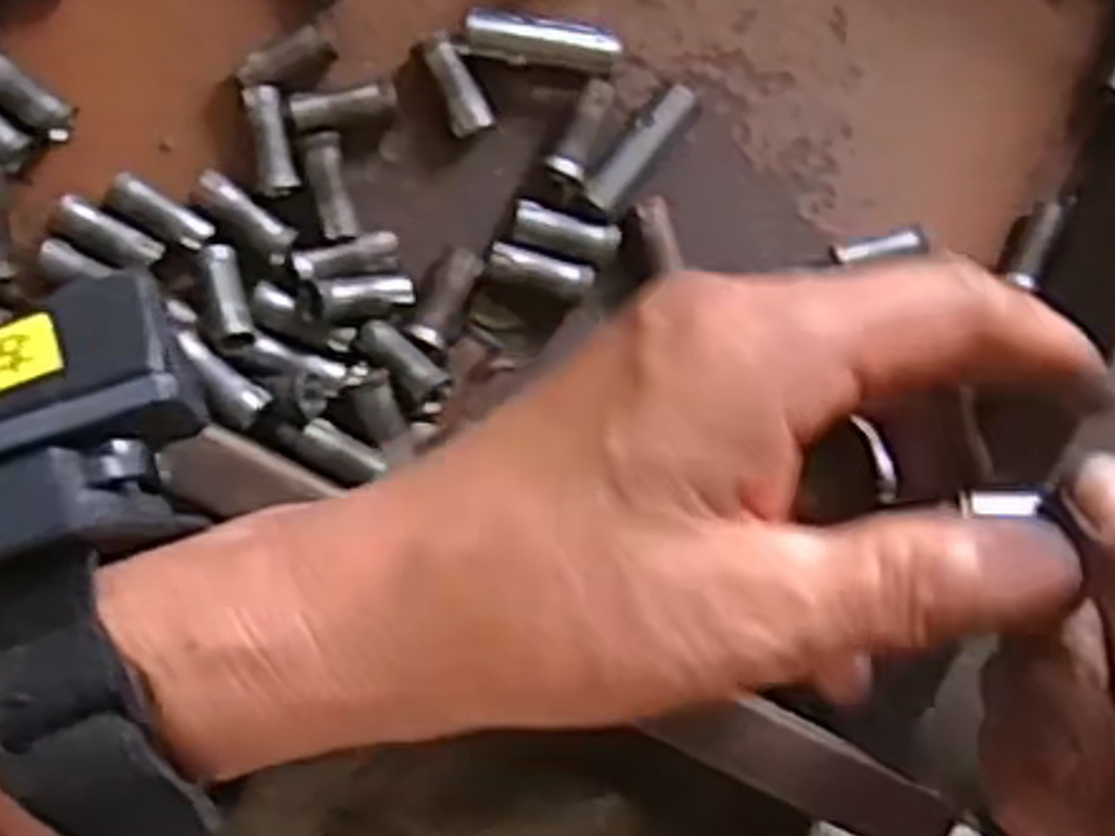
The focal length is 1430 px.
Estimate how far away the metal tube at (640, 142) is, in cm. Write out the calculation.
Opposite edges: (688, 87), (591, 210)
Real size ~ 3.9 cm
Size in the image = sqrt((688 - 591)**2 + (210 - 87)**2) = 157 px
Depth = focal length * real size / size in the image = 1430 * 3.9 / 157 = 35.5 cm
